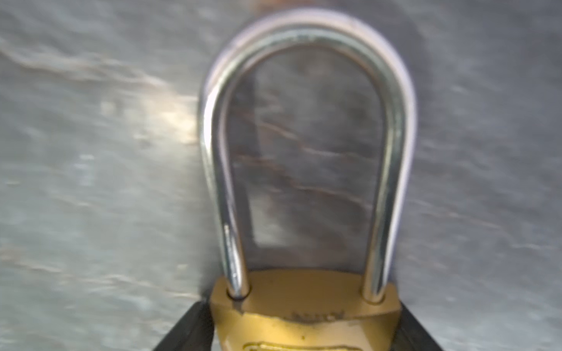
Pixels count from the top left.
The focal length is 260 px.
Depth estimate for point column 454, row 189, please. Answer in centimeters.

6.9 cm

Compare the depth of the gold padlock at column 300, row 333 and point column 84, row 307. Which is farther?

point column 84, row 307

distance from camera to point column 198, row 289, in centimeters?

9.6 cm

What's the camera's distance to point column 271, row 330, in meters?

0.078 m

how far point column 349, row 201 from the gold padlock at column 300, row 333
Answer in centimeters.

3.9 cm

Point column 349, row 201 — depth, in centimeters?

7.3 cm

